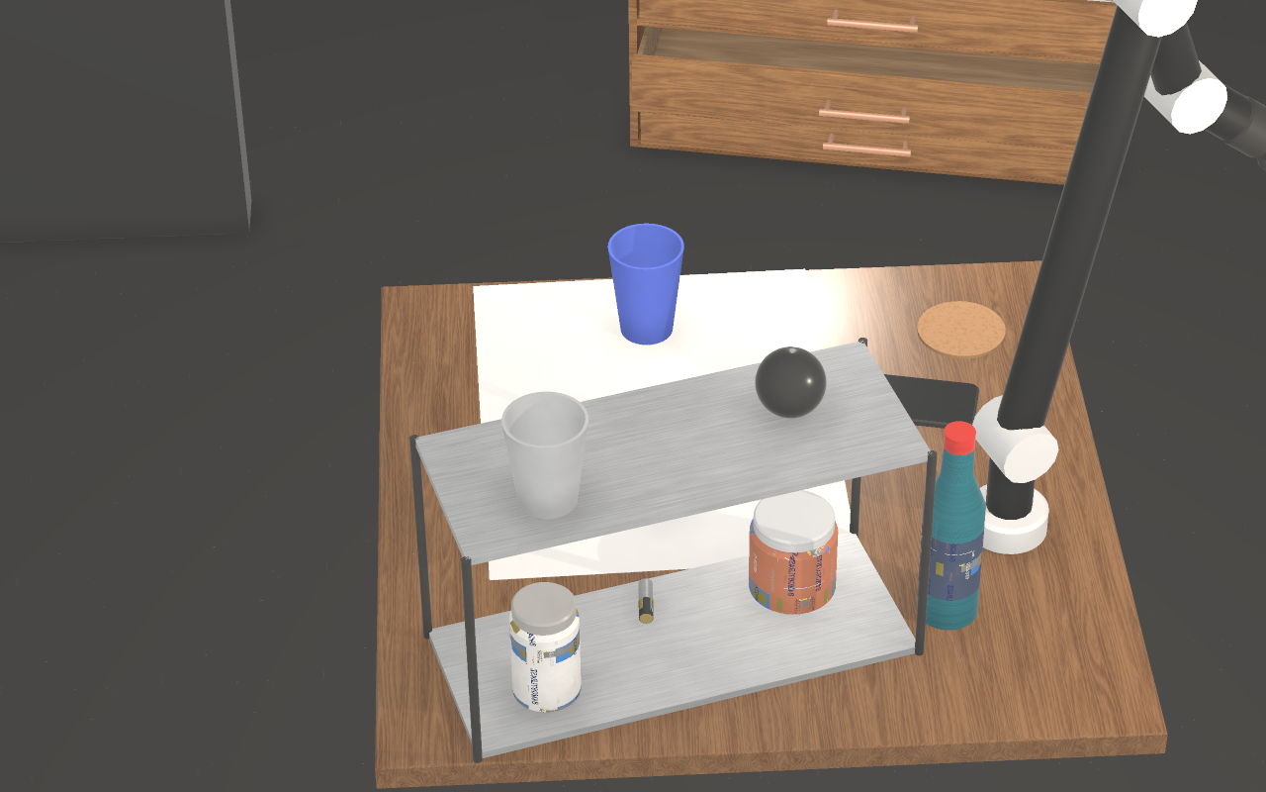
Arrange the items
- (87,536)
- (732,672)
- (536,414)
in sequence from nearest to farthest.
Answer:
(536,414)
(732,672)
(87,536)

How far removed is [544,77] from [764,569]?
230.8cm

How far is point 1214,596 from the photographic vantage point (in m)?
4.33

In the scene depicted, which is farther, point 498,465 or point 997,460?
point 997,460

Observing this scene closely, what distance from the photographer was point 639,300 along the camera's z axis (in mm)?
3437

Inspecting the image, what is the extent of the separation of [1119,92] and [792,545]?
1.765 feet

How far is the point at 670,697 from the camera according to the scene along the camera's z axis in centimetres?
306.0

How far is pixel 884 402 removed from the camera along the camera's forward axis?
300.9 centimetres

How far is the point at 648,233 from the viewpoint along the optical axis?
346.9 centimetres

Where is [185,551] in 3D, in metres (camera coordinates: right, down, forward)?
(-0.619, 0.215, 4.417)

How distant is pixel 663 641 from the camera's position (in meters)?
3.12

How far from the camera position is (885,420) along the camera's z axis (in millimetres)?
2989

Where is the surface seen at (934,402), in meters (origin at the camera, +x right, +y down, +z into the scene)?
(0.320, 0.007, 3.394)

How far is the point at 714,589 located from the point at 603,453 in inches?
11.06

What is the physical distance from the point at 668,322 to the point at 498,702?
0.58 metres

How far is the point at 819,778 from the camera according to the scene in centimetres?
407.8

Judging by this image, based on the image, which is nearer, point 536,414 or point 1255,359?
point 536,414
